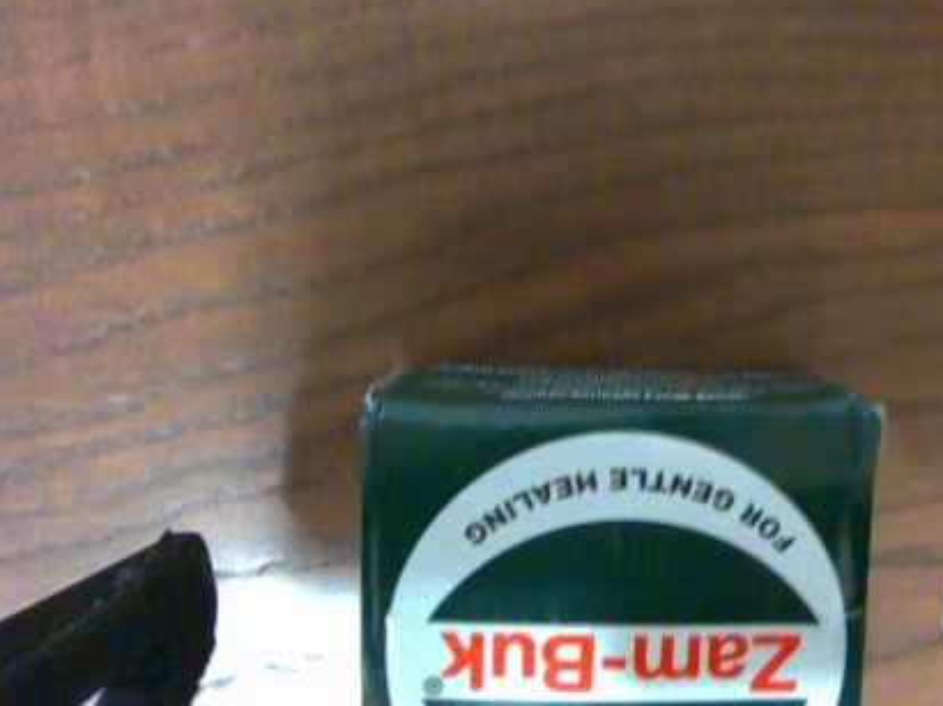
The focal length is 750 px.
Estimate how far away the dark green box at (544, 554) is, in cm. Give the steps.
Physical span ≈ 6.0 cm
Opposite edges: (364, 554), (868, 554)
Span in the image = 868 - 364 = 504 px
Depth = focal length · physical span / span in the image = 750 · 6.0 / 504 = 8.9 cm
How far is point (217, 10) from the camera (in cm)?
10.6
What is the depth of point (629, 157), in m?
0.109
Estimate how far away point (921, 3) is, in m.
0.108
